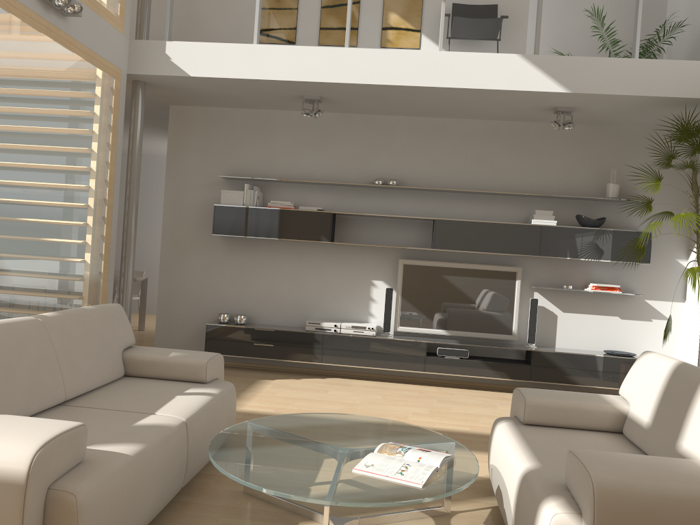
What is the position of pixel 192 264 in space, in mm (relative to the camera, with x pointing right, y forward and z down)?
(-1666, 6408, 25)

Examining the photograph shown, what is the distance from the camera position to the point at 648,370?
305 centimetres

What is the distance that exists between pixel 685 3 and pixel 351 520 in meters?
6.54

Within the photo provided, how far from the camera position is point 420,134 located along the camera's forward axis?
6.19 meters

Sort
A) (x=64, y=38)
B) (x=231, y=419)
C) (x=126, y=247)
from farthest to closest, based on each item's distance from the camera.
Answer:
(x=126, y=247)
(x=64, y=38)
(x=231, y=419)

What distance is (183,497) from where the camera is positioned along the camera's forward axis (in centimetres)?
297

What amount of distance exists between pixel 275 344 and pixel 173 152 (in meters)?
2.30

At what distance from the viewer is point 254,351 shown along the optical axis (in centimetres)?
605

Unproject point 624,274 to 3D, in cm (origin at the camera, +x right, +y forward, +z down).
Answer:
(272, 601, 12)

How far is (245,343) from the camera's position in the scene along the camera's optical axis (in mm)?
6057

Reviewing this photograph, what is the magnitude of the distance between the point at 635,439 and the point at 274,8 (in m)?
5.34

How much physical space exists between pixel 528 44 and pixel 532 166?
1.95m

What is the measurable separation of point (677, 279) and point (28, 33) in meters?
5.92

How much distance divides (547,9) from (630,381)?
5.42 metres

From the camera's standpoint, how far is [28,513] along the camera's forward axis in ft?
6.21

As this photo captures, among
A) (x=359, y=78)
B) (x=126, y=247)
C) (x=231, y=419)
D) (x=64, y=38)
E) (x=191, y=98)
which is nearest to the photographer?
(x=231, y=419)

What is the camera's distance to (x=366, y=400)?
17.1ft

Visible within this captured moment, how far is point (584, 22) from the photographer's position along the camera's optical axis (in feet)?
23.3

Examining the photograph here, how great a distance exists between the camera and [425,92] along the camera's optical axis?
527 centimetres

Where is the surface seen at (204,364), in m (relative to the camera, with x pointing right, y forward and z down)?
(-0.86, 3.57, 0.60)

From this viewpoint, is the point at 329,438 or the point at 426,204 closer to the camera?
the point at 329,438

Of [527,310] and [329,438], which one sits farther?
[527,310]

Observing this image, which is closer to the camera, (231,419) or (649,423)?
(649,423)
